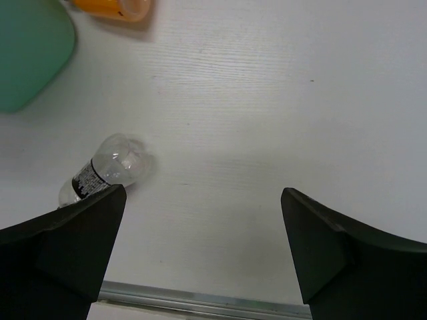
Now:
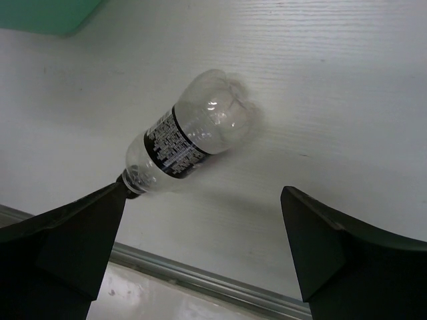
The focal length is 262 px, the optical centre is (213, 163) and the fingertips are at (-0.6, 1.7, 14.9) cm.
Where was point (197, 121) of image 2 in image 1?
[107, 166]
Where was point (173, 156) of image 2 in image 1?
[92, 191]
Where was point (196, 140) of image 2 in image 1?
[109, 178]
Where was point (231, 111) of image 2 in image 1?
[128, 158]
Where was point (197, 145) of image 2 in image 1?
[108, 181]
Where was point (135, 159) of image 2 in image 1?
[65, 196]
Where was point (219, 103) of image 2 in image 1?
[120, 154]
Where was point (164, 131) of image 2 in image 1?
[85, 174]
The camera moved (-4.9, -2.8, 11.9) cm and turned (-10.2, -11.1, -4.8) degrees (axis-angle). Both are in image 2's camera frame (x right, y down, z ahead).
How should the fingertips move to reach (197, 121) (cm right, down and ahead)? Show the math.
In image 1: (107, 166)
Lens distortion: small
Corrected for the turn = (107, 166) rotated by (10.2, 11.1, 4.8) degrees = (163, 114)
Disparity in x = 163 - 197 = -34 px
Pixels from centre = 163 - 213 = -50 px
Depth = (focal length · move right - pixels from centre · move ahead) / disparity = (262 · (-4.9) - (-50) · 11.9) / (-34) = (-1283.8 - (-595)) / (-34) = -688.8 / (-34) = 20.3 cm
Right of the camera = (x - centre x) · depth / focal length = (197 - 213) · 20.3 / 262 = -1.2 cm
Down from the camera = (y - centre y) · depth / focal length = (121 - 163) · 20.3 / 262 = -3.3 cm
Offset = (right, down, depth) - fingertips = (-1.2, -3.3, 20.3) - (-0.6, 1.7, 14.9) = (-0.6, -5.0, 5.4) cm
Is that point where the fingertips would close? no
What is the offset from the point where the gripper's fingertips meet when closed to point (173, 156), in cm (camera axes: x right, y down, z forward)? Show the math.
In image 1: (92, 191)
Lens distortion: small
Corrected for the turn = (92, 191) rotated by (10.2, 11.1, 4.8) degrees = (149, 136)
Disparity in x = 149 - 173 = -24 px
Pixels from centre = 149 - 213 = -64 px
Depth = (focal length · move right - pixels from centre · move ahead) / disparity = (262 · (-4.9) - (-64) · 11.9) / (-24) = (-1283.8 - (-761.6)) / (-24) = -522.2 / (-24) = 21.8 cm
Right of the camera = (x - centre x) · depth / focal length = (173 - 213) · 21.8 / 262 = -3.3 cm
Down from the camera = (y - centre y) · depth / focal length = (156 - 163) · 21.8 / 262 = -0.6 cm
Offset = (right, down, depth) - fingertips = (-3.3, -0.6, 21.8) - (-0.6, 1.7, 14.9) = (-2.7, -2.3, 6.9) cm
Is that point where the fingertips would close? no
